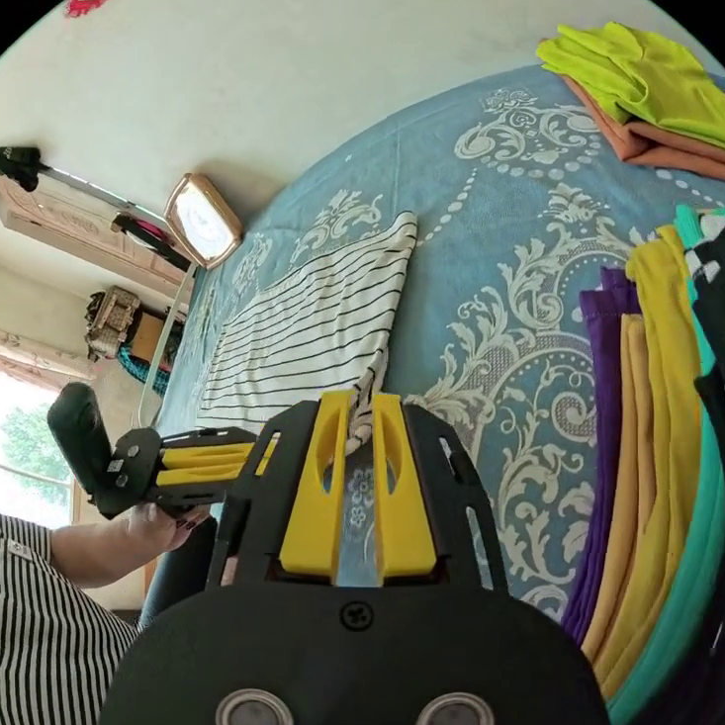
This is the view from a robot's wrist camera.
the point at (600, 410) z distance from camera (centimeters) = 17
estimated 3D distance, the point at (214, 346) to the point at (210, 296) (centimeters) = 46
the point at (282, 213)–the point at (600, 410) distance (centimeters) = 108
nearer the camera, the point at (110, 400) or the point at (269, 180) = point at (269, 180)
